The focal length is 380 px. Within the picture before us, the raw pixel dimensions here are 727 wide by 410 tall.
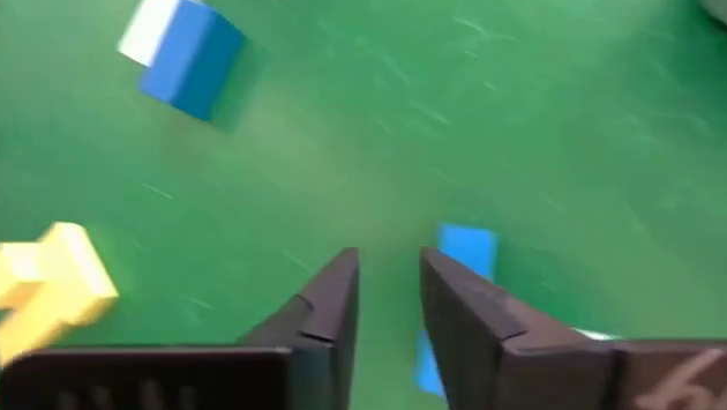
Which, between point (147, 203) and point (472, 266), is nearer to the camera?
point (472, 266)

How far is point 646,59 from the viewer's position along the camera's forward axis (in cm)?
16.8

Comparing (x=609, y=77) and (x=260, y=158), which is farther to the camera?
(x=260, y=158)

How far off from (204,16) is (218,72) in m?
0.03

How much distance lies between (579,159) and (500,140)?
0.04 meters

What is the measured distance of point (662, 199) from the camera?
6.29 inches

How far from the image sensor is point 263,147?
0.23m

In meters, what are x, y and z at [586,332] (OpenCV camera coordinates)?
(0.097, 0.055, 0.162)

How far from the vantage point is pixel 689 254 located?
6.09 inches

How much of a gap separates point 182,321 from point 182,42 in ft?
0.56

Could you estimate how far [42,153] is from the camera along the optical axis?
29.2cm

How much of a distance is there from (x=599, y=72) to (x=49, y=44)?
40.0 centimetres

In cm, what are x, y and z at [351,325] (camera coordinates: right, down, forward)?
(-0.2, 2.4, 7.6)

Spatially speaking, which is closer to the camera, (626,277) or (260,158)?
(626,277)

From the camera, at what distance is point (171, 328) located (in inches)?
9.20

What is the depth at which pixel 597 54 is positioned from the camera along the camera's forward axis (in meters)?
0.17

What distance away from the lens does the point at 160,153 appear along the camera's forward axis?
0.25m

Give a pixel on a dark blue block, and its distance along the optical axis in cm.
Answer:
(462, 248), 17.3 cm
